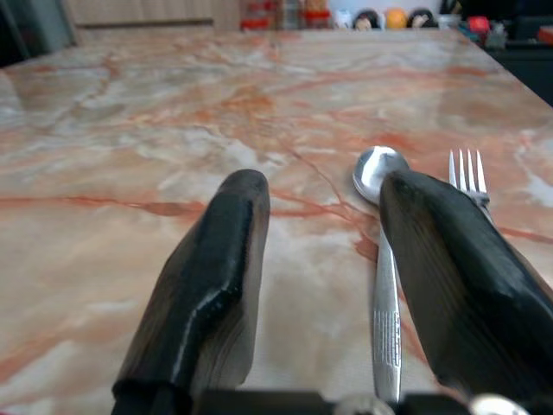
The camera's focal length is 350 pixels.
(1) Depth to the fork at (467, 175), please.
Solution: about 25.7 centimetres
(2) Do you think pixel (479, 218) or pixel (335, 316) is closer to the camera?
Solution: pixel (479, 218)
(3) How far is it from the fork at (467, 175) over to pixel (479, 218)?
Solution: about 21.9 centimetres
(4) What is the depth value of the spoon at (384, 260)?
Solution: about 18.5 centimetres
